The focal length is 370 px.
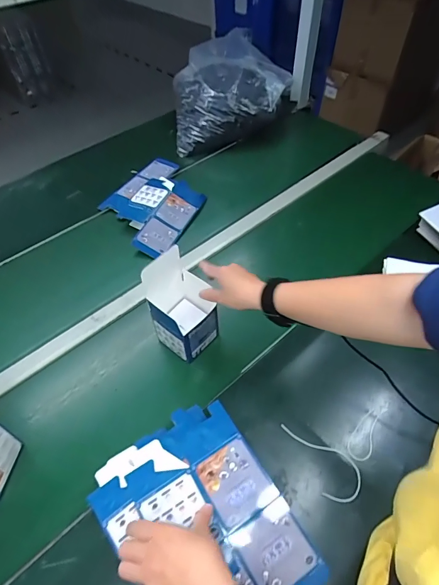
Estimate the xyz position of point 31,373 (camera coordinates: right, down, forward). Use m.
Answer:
(-0.319, 0.137, 0.621)

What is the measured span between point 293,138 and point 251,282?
0.75 m

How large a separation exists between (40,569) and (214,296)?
41.3 centimetres

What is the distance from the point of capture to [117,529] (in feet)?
1.45

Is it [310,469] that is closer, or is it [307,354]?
[310,469]

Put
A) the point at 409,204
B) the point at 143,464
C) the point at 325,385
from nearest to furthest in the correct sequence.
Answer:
the point at 143,464
the point at 325,385
the point at 409,204

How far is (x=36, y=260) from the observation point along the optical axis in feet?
2.55

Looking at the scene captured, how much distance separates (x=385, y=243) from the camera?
0.90 m

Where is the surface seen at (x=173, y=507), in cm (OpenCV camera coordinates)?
(-5.7, 26.6, 45.4)

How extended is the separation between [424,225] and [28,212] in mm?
883

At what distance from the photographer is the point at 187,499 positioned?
0.46 metres

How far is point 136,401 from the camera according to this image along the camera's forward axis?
24.72 inches

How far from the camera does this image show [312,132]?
1113 mm

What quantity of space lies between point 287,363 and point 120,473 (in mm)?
310

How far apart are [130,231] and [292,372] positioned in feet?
1.58

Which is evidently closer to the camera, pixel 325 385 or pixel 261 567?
pixel 261 567

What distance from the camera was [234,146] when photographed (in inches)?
40.89

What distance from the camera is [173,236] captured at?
0.82 meters

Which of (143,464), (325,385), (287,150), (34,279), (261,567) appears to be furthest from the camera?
(287,150)

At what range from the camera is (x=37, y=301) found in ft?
2.44

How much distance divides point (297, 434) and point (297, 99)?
39.86 inches

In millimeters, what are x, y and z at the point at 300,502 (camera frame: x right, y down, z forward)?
(110, 285, 496)

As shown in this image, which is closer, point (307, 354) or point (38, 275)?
point (307, 354)
